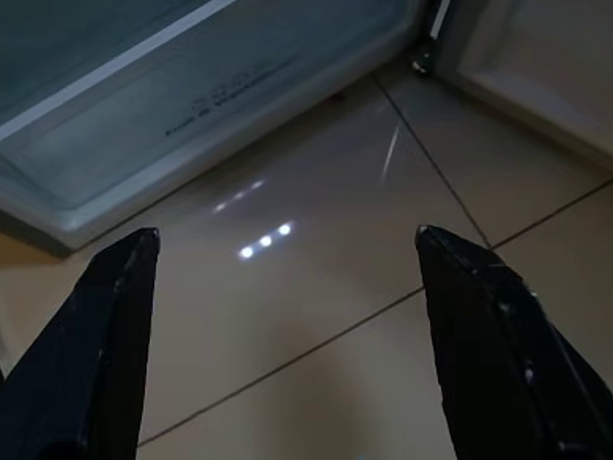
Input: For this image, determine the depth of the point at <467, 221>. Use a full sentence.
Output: In camera coordinates, the point at <467, 221> has a depth of 30.2 inches.
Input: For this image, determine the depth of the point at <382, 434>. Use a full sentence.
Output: In camera coordinates, the point at <382, 434> has a depth of 28.4 inches.
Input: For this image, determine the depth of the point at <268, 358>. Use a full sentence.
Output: In camera coordinates, the point at <268, 358> has a depth of 29.2 inches.
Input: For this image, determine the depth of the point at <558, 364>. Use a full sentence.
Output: In camera coordinates, the point at <558, 364> has a depth of 3.0 inches.
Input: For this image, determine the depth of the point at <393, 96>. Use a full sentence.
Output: In camera coordinates, the point at <393, 96> has a depth of 31.5 inches.
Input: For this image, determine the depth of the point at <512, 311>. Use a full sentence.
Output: In camera coordinates, the point at <512, 311> has a depth of 3.3 inches.
